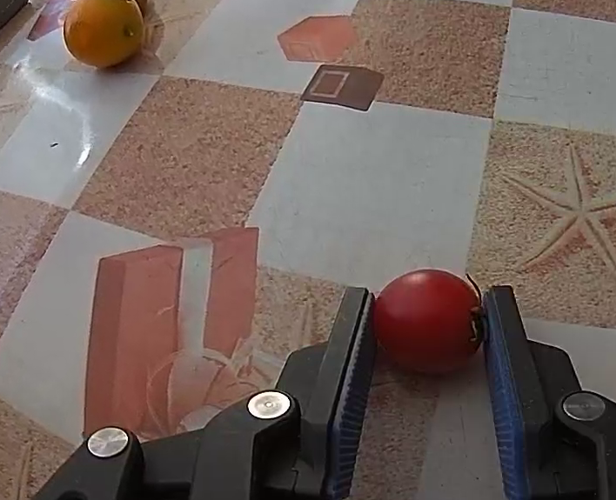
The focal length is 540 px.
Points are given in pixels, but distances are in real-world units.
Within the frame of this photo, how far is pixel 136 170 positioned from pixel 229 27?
0.078m

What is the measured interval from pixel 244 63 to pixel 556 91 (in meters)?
0.115

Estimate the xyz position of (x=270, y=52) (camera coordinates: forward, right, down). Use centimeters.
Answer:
(19.6, -1.6, -7.4)

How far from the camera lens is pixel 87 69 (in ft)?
0.706

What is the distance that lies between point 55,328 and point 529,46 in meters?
0.186

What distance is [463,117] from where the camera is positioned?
0.525 ft

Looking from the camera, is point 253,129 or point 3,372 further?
point 253,129

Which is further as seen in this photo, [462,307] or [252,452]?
[462,307]

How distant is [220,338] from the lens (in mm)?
137

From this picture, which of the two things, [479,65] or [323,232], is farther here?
[479,65]

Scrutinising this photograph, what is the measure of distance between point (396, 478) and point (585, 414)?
53 millimetres

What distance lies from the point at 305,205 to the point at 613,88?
0.365ft

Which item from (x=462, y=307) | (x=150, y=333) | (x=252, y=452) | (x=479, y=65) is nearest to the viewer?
(x=252, y=452)

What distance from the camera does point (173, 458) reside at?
0.076 metres

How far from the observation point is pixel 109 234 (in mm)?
163

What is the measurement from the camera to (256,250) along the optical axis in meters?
0.150

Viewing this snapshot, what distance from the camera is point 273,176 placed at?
0.163 metres

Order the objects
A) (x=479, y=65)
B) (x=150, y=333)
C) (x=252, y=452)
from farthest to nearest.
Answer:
(x=479, y=65) > (x=150, y=333) > (x=252, y=452)

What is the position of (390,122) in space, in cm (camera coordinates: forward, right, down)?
(16.5, 2.6, -4.0)

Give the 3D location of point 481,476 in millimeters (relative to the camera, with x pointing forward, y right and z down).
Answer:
(107, 35, 51)

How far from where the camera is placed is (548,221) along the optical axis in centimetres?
13.5

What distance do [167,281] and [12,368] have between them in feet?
0.192

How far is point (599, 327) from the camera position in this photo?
0.117 m
